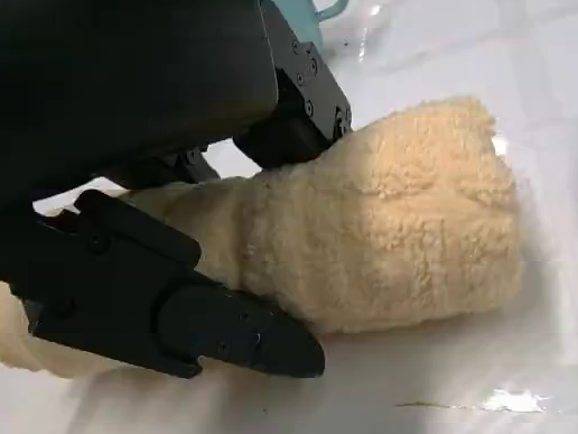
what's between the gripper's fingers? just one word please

cloth

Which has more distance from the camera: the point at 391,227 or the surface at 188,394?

the surface at 188,394

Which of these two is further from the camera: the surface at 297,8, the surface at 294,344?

the surface at 297,8

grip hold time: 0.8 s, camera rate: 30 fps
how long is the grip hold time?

the grip hold time is 0.8 s.

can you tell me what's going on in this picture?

a black robot gripper is holding a fluffy, cream-yellow cloth that's bunched up between its fingers. it's over a shiny white surface with a few marks on it, and part of a light teal object shows at the top.

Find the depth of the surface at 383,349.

0.130 metres

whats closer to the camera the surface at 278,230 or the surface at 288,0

the surface at 278,230

